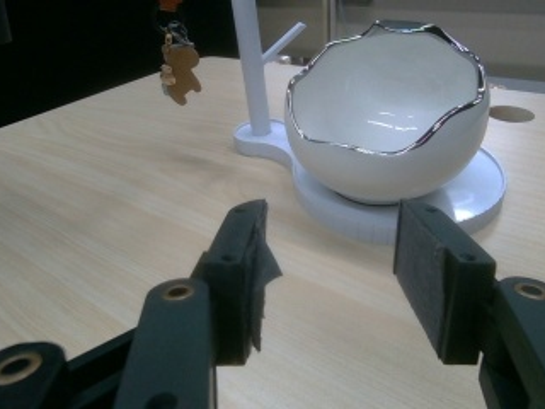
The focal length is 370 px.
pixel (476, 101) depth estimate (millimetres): 203
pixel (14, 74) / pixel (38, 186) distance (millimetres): 580
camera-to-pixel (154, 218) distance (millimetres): 298
